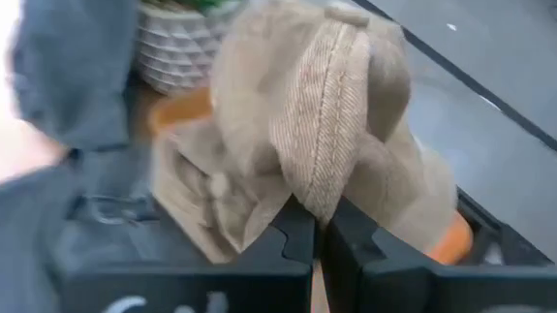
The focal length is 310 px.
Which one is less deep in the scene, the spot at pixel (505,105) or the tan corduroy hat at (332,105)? The tan corduroy hat at (332,105).
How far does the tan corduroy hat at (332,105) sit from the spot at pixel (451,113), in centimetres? 169.0 cm.
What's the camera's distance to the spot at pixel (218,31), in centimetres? 26.8 cm.
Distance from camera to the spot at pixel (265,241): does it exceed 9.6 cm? No.
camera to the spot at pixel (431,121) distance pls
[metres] 1.497 m.
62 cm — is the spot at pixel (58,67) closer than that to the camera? Yes.
